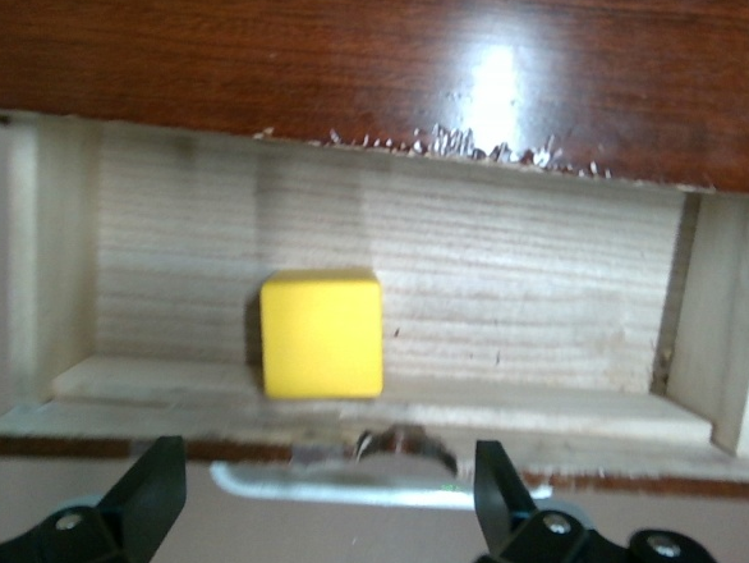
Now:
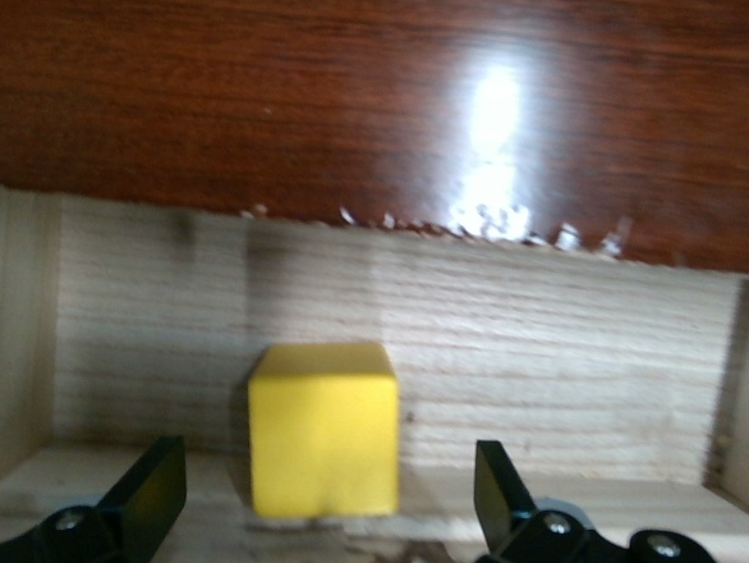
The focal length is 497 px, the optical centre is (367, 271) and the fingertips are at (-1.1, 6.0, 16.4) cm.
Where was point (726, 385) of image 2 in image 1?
[670, 306]
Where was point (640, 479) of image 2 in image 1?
[596, 387]
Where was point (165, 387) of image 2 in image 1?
[189, 307]
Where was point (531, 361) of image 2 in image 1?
[499, 285]
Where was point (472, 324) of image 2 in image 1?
[448, 252]
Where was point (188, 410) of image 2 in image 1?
[208, 327]
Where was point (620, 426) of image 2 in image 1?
[578, 341]
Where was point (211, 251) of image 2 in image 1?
[227, 190]
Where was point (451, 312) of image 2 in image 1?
[431, 242]
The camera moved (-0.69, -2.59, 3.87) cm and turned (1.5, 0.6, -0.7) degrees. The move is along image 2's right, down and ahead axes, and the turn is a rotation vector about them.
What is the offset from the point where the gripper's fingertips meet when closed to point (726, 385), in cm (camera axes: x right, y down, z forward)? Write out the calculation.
In image 1: (670, 306)
Lens distortion: small
Corrected for the turn = (670, 306) rotated by (-1.5, -0.6, 0.7) degrees = (663, 322)
Disparity in x = 663 - 726 = -63 px
Pixels from centre = 663 - 367 = 296 px
Depth = (focal length · move right - pixels from centre · move ahead) / disparity = (497 · (-0.69) - 296 · 3.87) / (-63) = (-342.93 - 1145.52) / (-63) = -1488.45 / (-63) = 23.6 cm
Right of the camera ≈ 17.3 cm
Down from the camera ≈ 5.5 cm
Offset = (right, down, depth) - fingertips = (17.3, 5.5, 23.6) - (-1.1, 6.0, 16.4) = (18.4, -0.5, 7.2) cm
Is that point where the fingertips would close? no
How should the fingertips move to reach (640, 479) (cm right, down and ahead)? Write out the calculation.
In image 1: (596, 387)
Lens distortion: small
Corrected for the turn = (596, 387) rotated by (-1.5, -0.6, 0.7) degrees = (590, 403)
Disparity in y = 403 - 479 = -76 px
Pixels from centre = 403 - 271 = 132 px
Depth = (focal length · move down - pixels from centre · move ahead) / disparity = (497 · (-2.59) - 132 · 3.87) / (-76) = (-1287.23 - 510.84) / (-76) = -1798.07 / (-76) = 23.7 cm
Right of the camera ≈ 13.2 cm
Down from the camera ≈ 10.0 cm
Offset = (right, down, depth) - fingertips = (13.2, 10.0, 23.7) - (-1.1, 6.0, 16.4) = (14.3, 4.0, 7.3) cm
Is that point where the fingertips would close? no
